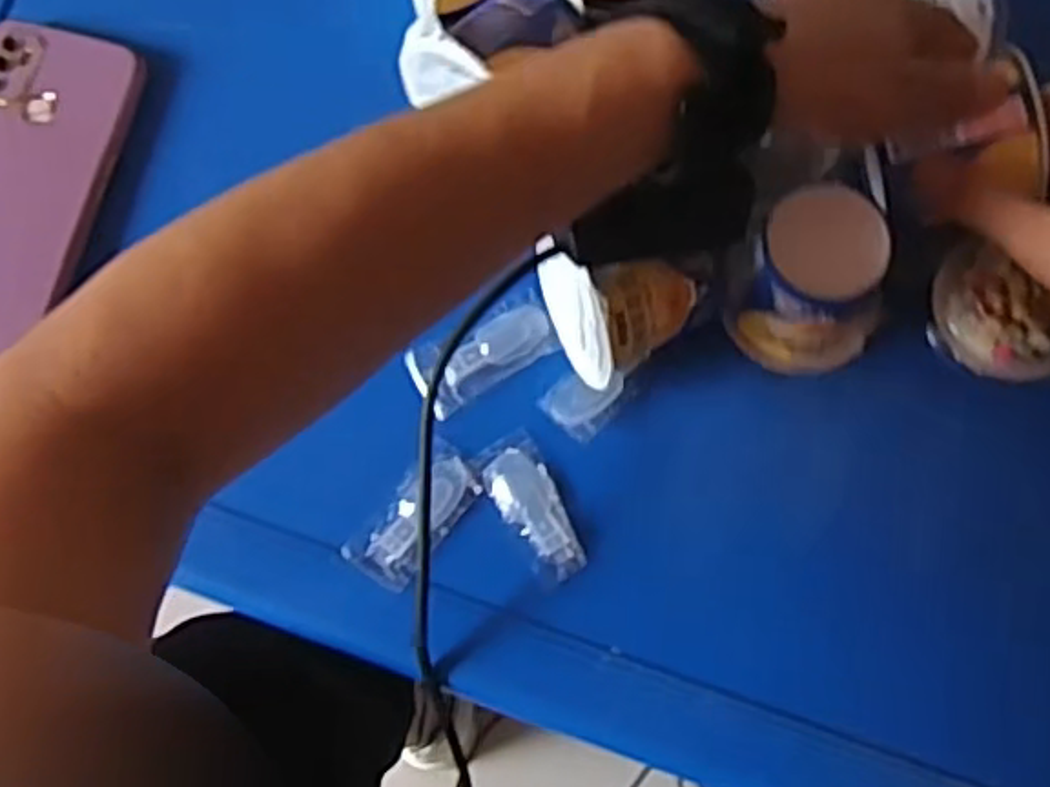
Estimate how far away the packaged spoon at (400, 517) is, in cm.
43.9
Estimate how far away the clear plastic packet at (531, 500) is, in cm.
43.9
